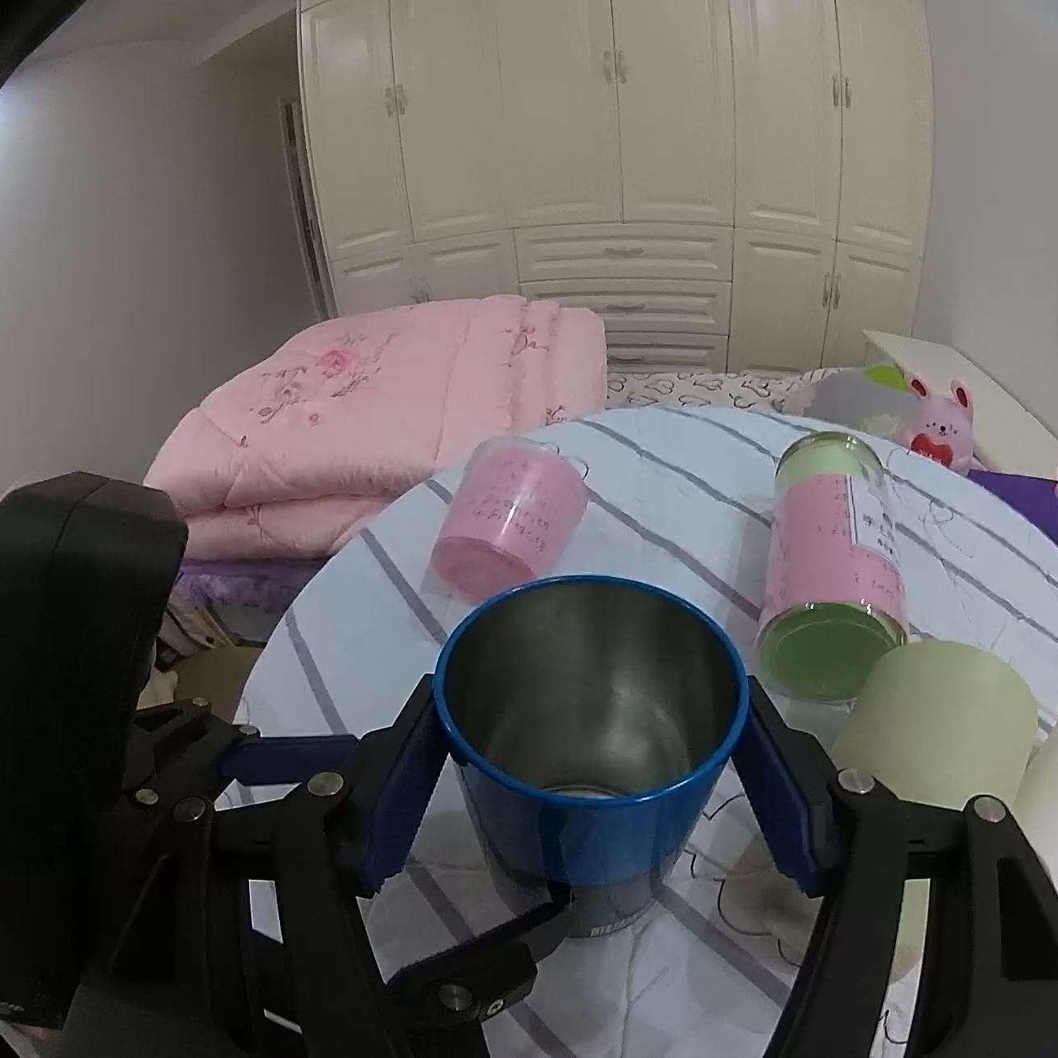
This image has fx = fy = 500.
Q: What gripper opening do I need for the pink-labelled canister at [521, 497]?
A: Just about 6.0 centimeters.
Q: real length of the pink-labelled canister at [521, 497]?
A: I'd guess 8.5 centimeters.
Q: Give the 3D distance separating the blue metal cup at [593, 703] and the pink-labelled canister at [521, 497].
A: Somewhere around 12.7 centimeters.
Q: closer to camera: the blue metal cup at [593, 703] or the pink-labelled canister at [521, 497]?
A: Should be the blue metal cup.
